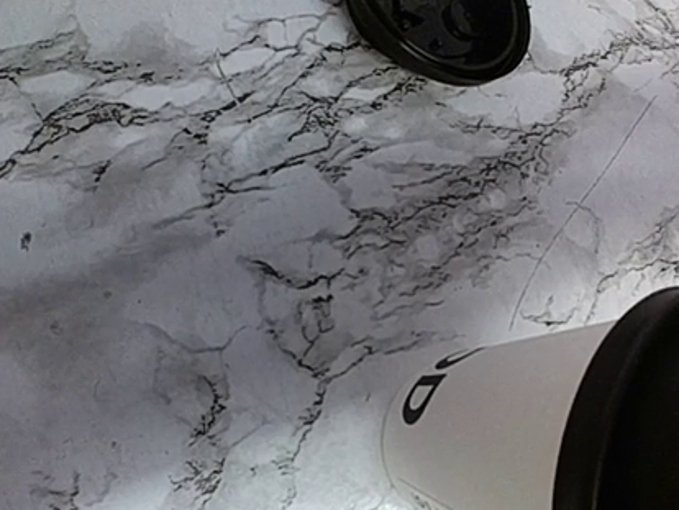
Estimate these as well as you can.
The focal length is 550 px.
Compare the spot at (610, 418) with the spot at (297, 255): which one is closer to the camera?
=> The spot at (610, 418).
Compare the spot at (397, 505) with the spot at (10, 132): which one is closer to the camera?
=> The spot at (10, 132).
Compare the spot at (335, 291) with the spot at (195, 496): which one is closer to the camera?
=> The spot at (195, 496).
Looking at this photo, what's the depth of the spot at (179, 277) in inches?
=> 6.7 in.
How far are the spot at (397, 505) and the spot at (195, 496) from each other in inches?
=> 2.8 in.
